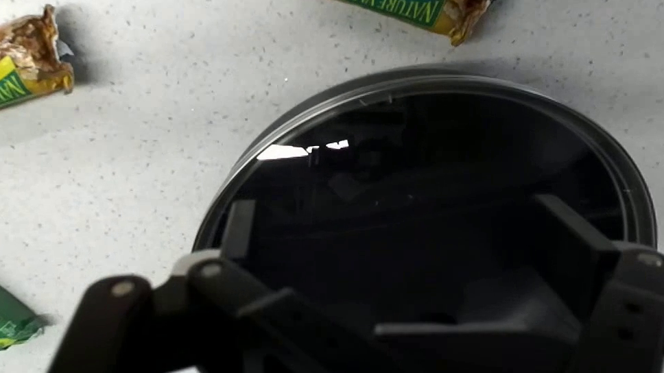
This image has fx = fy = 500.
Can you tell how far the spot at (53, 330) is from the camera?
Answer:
38.6 cm
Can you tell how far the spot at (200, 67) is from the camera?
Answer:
29.4 cm
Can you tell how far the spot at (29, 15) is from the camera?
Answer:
26.4 cm
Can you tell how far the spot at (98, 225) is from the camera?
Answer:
34.2 cm
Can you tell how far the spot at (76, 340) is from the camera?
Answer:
8.9 cm
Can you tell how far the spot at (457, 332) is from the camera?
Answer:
9.6 cm
